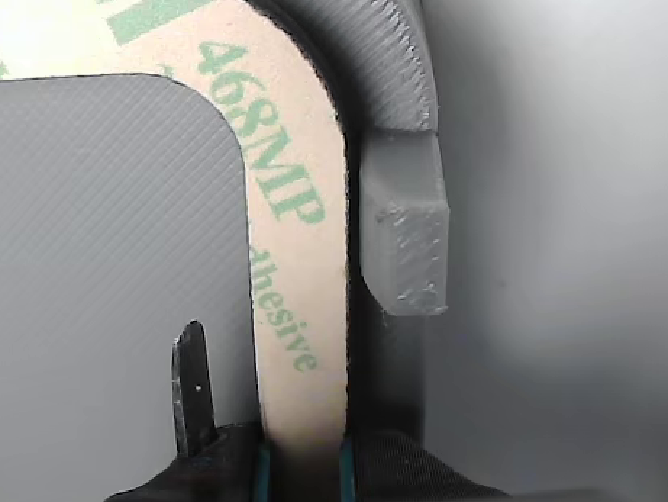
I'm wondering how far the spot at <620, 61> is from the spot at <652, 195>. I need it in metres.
0.026
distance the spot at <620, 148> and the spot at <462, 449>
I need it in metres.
0.069
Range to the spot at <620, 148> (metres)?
0.166
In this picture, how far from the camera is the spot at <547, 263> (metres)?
0.177
